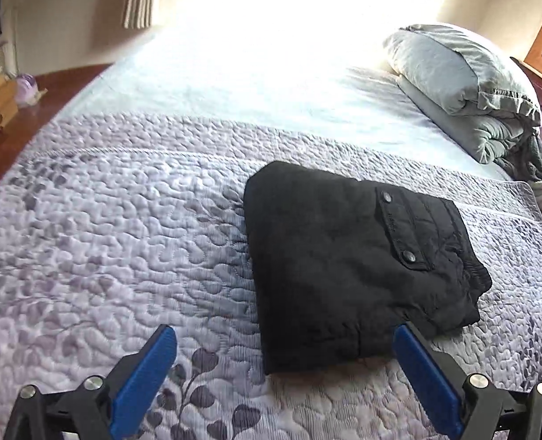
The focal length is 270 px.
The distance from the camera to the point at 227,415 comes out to 0.192 m.
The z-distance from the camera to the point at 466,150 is 0.807 m.
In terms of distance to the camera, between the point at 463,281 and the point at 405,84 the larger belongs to the point at 405,84.
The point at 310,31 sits 1.499 m from the camera.
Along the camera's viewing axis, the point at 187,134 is 0.485 m out.
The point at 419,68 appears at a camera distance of 0.894 m.
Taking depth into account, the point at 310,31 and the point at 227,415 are 1.976 m apart.
